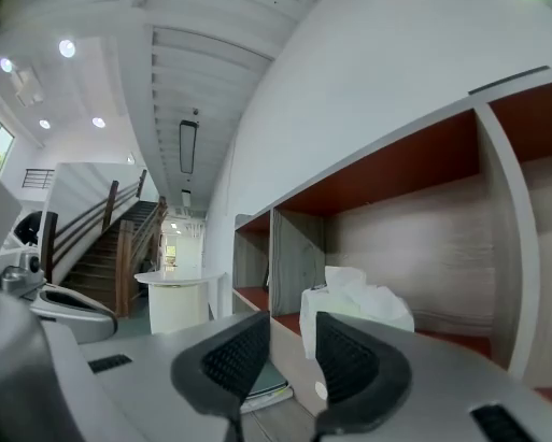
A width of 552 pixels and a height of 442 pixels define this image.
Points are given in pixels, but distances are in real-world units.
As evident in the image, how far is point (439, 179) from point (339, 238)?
0.674ft

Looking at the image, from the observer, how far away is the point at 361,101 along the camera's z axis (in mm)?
293

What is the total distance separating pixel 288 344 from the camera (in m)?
0.40

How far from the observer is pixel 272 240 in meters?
0.29

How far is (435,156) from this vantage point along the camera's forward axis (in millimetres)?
112

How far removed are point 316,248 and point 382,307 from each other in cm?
21.2

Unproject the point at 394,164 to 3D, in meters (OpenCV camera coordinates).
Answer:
(0.122, -0.063, 0.141)

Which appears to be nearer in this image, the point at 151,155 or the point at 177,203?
the point at 151,155

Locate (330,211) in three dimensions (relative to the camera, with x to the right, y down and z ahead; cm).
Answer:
(10.9, -2.0, 31.2)

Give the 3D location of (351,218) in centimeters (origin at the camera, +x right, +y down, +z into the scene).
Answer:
(14.5, -0.6, 29.3)

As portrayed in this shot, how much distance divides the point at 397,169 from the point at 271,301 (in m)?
0.27

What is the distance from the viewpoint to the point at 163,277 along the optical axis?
2.473 ft

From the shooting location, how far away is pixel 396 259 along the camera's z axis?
20.2 centimetres

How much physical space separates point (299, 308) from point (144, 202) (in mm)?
6589

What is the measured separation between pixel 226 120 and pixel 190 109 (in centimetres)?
47.9

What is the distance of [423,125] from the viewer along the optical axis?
0.09 metres

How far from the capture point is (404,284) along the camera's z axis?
0.18 m

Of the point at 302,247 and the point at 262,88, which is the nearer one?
the point at 302,247

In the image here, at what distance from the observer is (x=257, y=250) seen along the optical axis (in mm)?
594

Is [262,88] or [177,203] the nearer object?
[262,88]

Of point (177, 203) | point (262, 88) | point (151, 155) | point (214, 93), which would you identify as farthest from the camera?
point (177, 203)

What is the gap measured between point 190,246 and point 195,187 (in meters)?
1.84

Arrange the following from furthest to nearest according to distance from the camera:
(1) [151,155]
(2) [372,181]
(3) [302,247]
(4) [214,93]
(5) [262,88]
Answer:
(1) [151,155] → (4) [214,93] → (5) [262,88] → (3) [302,247] → (2) [372,181]
